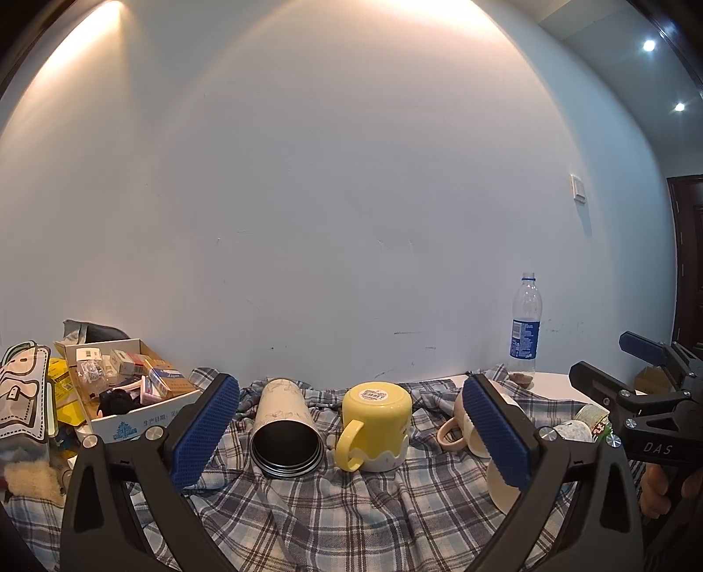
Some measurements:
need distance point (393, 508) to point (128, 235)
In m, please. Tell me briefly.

0.627m

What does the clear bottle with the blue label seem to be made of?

Clear plastic

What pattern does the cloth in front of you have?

Plaid

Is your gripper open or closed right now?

Open

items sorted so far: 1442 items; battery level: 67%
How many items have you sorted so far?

I have sorted 1442 items so far.

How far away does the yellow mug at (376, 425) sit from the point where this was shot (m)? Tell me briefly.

Looks like 0.267m.

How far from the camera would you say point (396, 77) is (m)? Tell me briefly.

Depth: 0.478m.

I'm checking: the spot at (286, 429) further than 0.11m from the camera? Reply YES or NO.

YES

